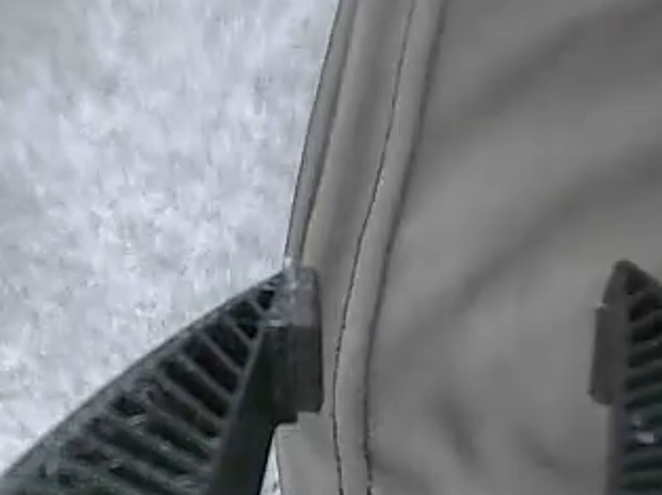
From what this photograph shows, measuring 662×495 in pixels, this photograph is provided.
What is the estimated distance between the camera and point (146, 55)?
0.638ft

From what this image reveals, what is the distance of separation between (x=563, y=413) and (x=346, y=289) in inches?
2.27

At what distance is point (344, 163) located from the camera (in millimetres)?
202

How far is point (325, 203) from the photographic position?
20.4 centimetres

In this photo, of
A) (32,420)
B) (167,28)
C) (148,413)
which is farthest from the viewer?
(32,420)

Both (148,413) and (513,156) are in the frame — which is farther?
(513,156)

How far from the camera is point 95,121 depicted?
0.20 metres

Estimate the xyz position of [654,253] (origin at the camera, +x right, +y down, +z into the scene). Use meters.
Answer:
(0.071, 0.001, 0.210)

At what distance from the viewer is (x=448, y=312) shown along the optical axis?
213 mm

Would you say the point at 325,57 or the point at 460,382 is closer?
the point at 325,57

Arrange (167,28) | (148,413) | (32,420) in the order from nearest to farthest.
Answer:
(148,413) < (167,28) < (32,420)

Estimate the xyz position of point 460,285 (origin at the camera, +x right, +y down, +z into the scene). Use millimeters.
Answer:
(28, 8, 211)

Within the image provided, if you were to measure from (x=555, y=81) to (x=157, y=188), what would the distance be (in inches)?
3.42

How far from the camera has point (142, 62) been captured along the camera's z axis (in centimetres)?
19.5

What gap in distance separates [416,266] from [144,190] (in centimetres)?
6.0

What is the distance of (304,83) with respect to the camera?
197mm

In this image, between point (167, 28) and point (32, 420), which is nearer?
point (167, 28)

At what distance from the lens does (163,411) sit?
0.10 metres

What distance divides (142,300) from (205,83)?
0.05 metres

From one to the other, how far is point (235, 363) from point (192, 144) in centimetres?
9.6

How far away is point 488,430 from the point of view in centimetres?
22.2

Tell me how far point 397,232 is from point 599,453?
0.232ft

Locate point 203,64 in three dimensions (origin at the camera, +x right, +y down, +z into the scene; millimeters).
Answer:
(-26, -38, 195)
